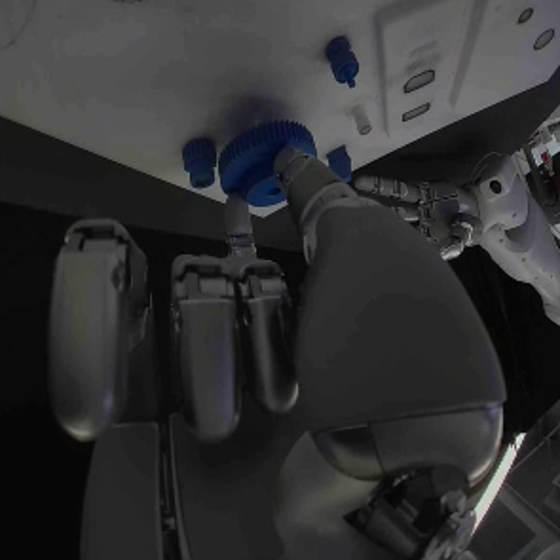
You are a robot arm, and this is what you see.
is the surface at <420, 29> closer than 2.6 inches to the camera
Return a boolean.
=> false
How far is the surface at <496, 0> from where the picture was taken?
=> approximately 70 millimetres
